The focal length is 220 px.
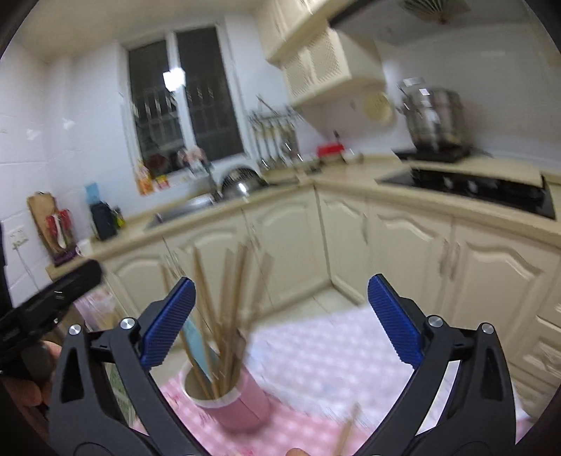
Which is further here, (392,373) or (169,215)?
(169,215)

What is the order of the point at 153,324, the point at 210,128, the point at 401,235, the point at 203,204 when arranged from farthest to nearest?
the point at 210,128 → the point at 203,204 → the point at 401,235 → the point at 153,324

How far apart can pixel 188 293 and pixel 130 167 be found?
161.6cm

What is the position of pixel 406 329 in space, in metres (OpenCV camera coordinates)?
(0.050, 0.046, 0.068)

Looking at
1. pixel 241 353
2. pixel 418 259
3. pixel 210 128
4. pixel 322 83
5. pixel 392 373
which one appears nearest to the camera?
pixel 241 353

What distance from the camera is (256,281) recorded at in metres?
1.206

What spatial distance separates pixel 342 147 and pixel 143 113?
160.1 cm

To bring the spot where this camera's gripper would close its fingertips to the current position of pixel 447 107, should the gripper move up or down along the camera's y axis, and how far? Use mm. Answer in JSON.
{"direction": "up", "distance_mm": 454}

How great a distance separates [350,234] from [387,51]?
115.6 centimetres

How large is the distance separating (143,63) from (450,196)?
2.135 metres

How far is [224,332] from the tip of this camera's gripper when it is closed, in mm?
136

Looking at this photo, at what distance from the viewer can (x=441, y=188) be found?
24.01 inches

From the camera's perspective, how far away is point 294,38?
3.656 ft

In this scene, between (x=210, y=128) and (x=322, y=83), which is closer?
(x=322, y=83)

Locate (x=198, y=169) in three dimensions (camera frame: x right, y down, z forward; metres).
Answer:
(-0.574, -0.321, 1.380)

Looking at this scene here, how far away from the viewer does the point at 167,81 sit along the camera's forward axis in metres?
1.289

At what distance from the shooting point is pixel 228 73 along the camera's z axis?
1449 millimetres

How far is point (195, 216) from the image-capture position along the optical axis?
0.998 m

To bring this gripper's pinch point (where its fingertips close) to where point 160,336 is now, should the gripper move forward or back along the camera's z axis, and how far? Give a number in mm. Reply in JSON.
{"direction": "back", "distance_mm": 60}

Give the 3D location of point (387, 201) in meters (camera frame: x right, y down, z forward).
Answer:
(0.401, -0.056, 0.756)

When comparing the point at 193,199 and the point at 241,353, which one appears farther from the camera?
the point at 193,199

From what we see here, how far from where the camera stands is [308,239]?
1284 mm

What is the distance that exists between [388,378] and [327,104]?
1884 millimetres

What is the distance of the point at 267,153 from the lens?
1.659m

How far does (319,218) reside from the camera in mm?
1278

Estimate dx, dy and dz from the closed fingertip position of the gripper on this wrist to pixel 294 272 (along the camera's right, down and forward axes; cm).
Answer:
(7.4, 30.7, 117.2)

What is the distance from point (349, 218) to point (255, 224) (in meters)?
0.483
